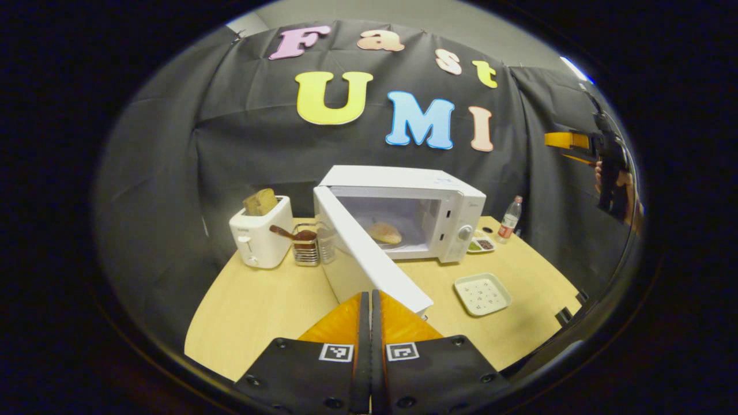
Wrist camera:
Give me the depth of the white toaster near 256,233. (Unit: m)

Approx. 0.415 m.

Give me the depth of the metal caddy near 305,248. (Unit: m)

Approx. 0.508 m.

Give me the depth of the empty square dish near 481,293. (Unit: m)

Approx. 0.419 m.

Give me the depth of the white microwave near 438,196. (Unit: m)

Approx. 0.466 m.

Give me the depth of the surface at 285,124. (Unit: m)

Approx. 0.650 m.

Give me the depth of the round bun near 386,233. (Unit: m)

Approx. 0.611 m.

